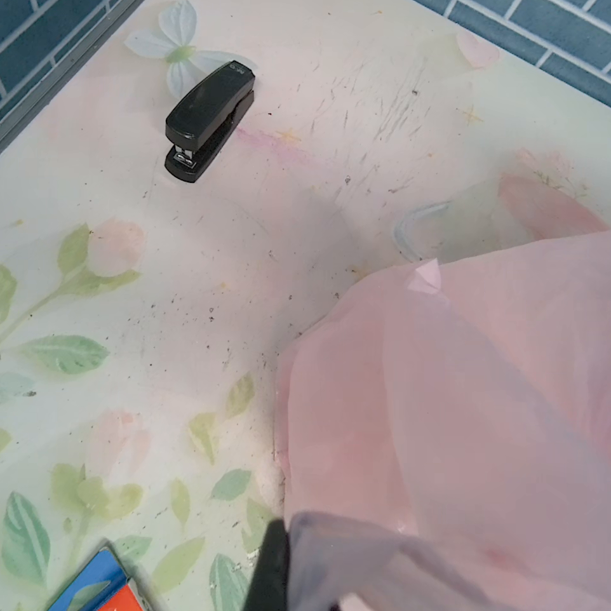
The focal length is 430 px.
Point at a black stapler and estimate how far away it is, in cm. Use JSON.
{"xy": [202, 120], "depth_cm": 32.3}
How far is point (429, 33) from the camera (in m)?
0.480
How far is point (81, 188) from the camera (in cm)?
33.5
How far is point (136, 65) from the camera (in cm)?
38.8
